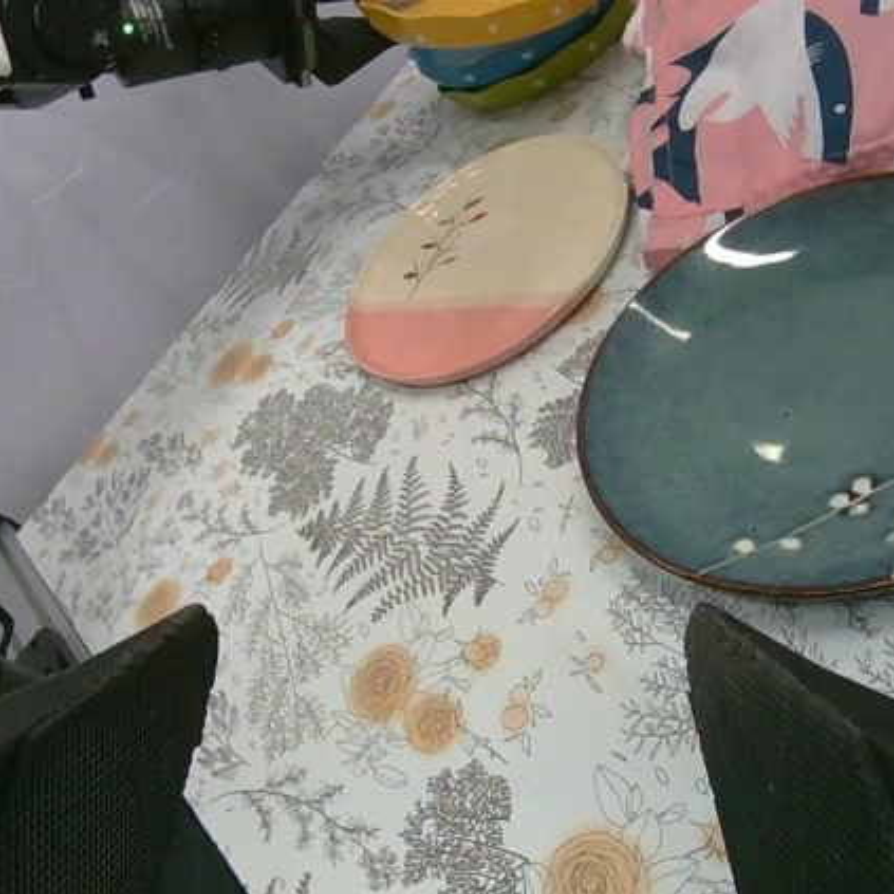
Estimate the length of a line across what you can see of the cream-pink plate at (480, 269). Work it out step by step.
True size ≈ 20.4 cm
Edge pixels: (358, 360), (619, 164)
Size in the image = √((619 − 358)² + (360 − 164)²) = 326 px
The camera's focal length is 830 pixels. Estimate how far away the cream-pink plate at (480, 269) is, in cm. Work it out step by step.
Depth = focal length × true size ÷ size in the image = 830 × 20.4 ÷ 326 = 51.9 cm
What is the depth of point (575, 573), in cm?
37.9
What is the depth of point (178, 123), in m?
0.74
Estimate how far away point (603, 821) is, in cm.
31.3
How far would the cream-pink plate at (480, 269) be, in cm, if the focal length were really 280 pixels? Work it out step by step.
Depth = focal length × true size ÷ size in the image = 280 × 20.4 ÷ 326 = 17.5 cm
